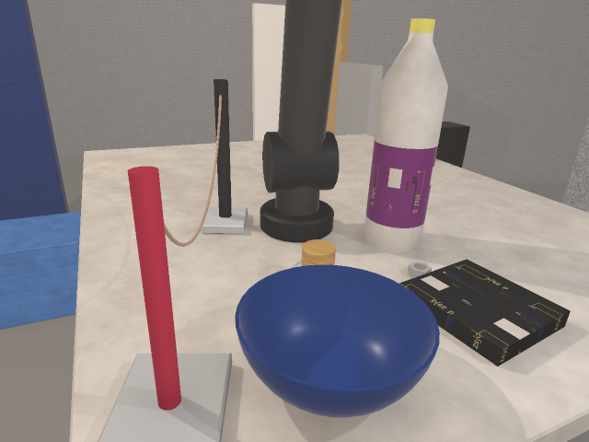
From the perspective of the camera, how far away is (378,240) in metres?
0.606

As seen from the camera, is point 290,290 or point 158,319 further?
point 290,290

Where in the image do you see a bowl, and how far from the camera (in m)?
(336,338), 0.411 m

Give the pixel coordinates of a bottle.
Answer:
(406, 144)

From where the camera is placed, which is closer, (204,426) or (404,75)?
(204,426)

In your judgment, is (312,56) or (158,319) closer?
(158,319)

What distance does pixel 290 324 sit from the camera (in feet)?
1.340

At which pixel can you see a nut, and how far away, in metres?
(418,269), 0.532 metres

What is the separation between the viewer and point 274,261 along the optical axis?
56.7 cm

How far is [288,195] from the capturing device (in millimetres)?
618

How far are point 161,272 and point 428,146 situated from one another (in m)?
0.405

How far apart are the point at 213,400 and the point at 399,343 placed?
172 millimetres

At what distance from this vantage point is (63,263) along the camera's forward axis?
166.7cm

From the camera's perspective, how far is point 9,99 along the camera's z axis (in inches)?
73.06

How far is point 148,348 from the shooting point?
1.307 ft

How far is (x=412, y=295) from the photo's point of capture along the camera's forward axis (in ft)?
1.240

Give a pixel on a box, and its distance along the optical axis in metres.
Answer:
[487,309], 0.439 metres

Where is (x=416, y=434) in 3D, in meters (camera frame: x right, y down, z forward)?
(0.095, 0.167, 0.320)

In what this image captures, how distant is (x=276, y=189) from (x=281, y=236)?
72 millimetres

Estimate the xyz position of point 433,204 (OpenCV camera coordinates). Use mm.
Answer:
(270, -31, 794)

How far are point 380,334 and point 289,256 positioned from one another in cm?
21.3
